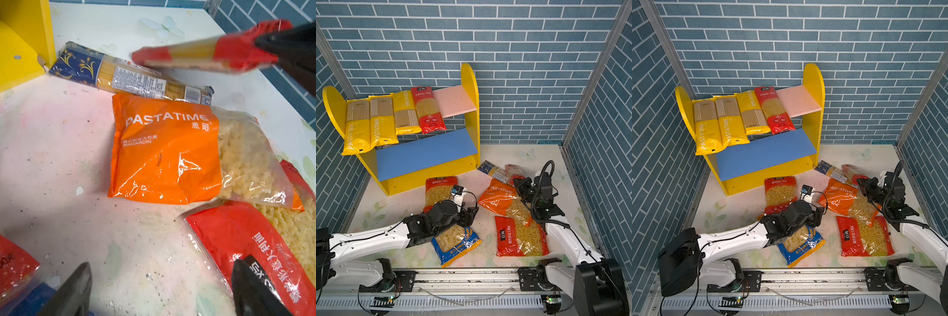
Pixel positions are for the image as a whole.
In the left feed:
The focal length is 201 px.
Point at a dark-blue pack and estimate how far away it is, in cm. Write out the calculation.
Pixel: (129, 77)
Endpoints: (58, 57), (211, 101)
Size in pixels = √((211 − 58)² + (101 − 57)²) = 159 px
Real size ≈ 26.5 cm
Depth = focal length × real size ÷ size in pixels = 201 × 26.5 ÷ 159 = 33.5 cm
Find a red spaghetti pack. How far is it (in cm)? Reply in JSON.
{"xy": [207, 52], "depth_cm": 23.8}
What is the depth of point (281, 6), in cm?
53.2
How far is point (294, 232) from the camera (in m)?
0.266
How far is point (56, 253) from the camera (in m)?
0.218
